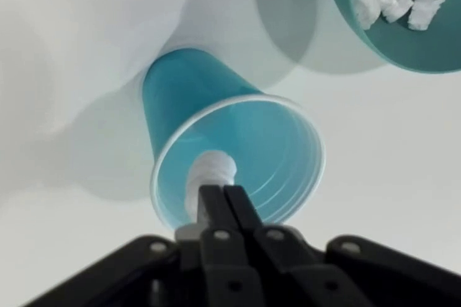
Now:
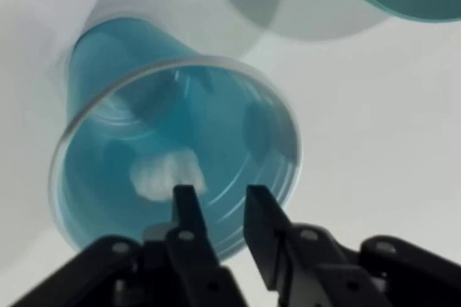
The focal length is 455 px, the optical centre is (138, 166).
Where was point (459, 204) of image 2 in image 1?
[444, 217]
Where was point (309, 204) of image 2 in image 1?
[318, 206]
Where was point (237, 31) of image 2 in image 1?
[276, 64]
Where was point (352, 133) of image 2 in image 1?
[359, 150]
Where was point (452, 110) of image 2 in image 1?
[442, 138]
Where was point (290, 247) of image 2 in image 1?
on the gripper
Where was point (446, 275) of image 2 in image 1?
on the gripper
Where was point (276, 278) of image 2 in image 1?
on the gripper
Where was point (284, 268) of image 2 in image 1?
on the gripper
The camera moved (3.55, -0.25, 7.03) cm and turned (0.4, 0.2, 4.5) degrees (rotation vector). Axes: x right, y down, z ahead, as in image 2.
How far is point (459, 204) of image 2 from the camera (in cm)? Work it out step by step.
Same point in image 1: (444, 217)
Lens distortion: small
Corrected for the turn = (444, 217) rotated by (-0.4, -0.2, -4.5) degrees = (445, 196)
Parallax in x = 445 - 459 = -14 px
Pixels from centre = 445 - 138 = 307 px
Depth = (focal length * move right - pixels from centre * move ahead) / parallax = (455 * 3.55 - 307 * 7.03) / (-14) = (1615.25 - 2158.21) / (-14) = -542.96 / (-14) = 38.8 cm
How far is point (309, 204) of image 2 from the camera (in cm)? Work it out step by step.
Same point in image 1: (318, 206)
Lens distortion: small
Corrected for the turn = (318, 206) rotated by (-0.4, -0.2, -4.5) degrees = (319, 195)
Parallax in x = 319 - 309 = 10 px
Pixels from centre = 319 - 138 = 181 px
Depth = (focal length * move right - pixels from centre * move ahead) / parallax = (455 * 3.55 - 181 * 7.03) / 10 = (1615.25 - 1272.43) / 10 = 342.82 / 10 = 34.3 cm
